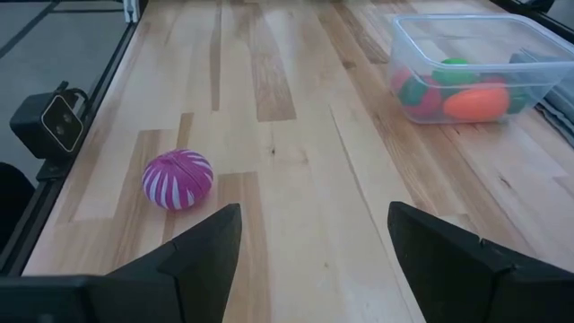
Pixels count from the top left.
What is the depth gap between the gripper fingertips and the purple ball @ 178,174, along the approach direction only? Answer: 0.115 metres
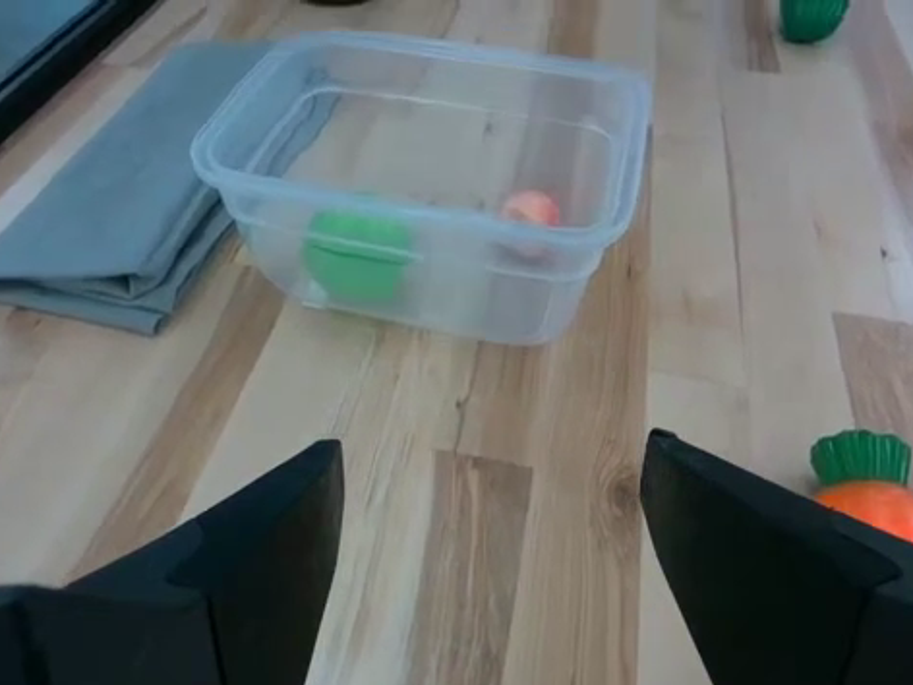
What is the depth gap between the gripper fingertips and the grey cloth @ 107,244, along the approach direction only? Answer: 0.209 metres
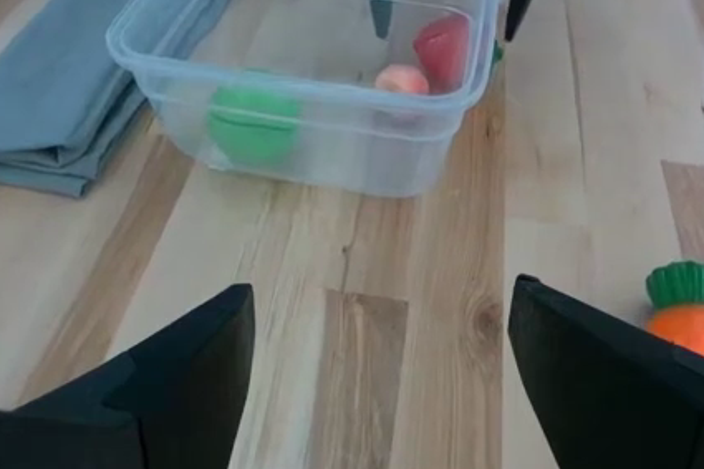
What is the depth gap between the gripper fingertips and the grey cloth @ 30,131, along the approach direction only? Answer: 0.197 metres
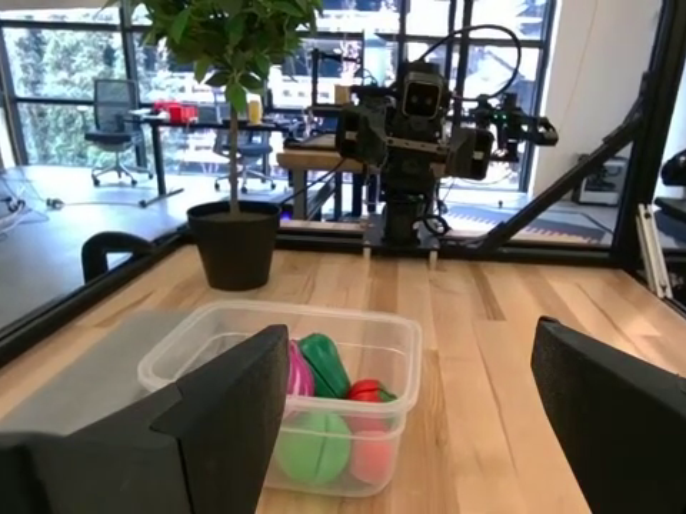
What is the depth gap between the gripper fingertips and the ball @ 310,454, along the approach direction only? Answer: 0.126 metres
